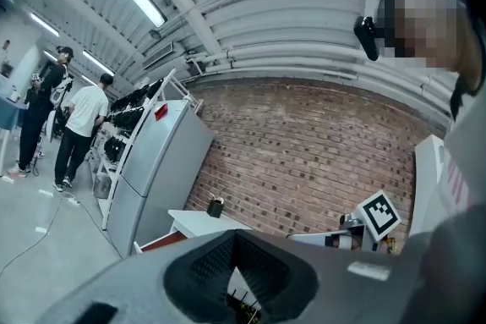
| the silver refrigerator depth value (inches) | 37.0 |
